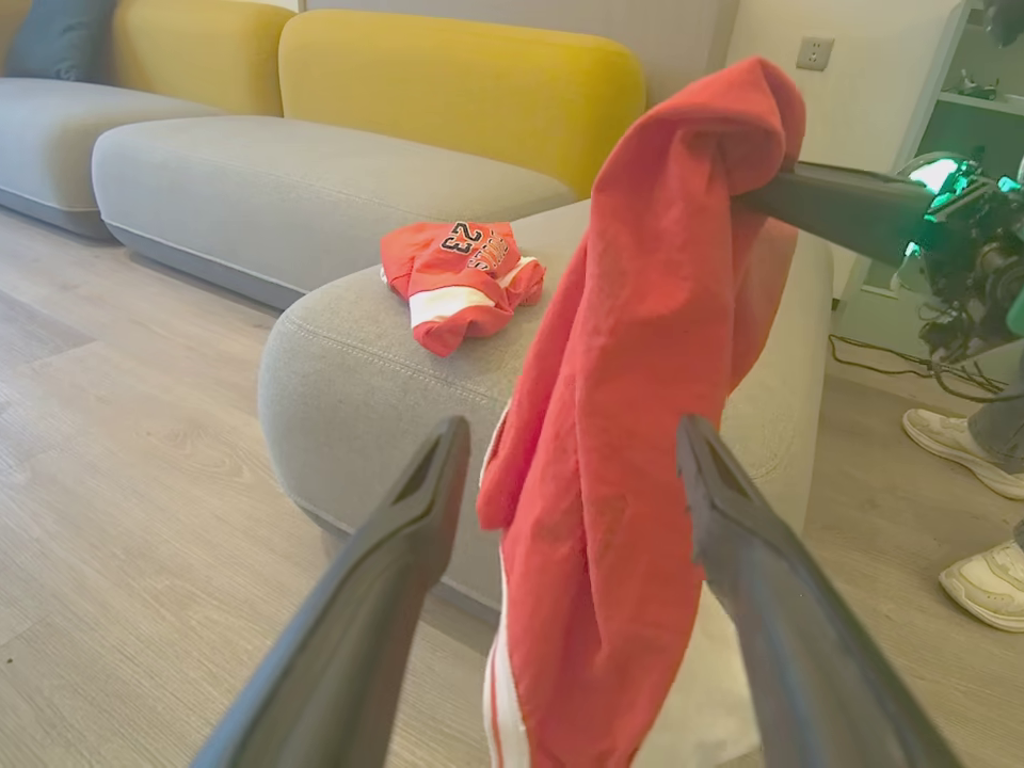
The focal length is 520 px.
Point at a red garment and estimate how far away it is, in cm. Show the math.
Location: (456, 270)
Endpoints: (409, 300), (516, 245)
Span in pixels = √((516 - 409)² + (300 - 245)²) = 120 px
Real span ≈ 11.7 cm
Distance from the camera = focal length × real span / span in pixels = 520 × 11.7 / 120 = 50.7 cm
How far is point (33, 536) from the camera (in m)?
0.641
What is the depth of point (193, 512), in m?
0.714
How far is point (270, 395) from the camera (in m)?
0.558
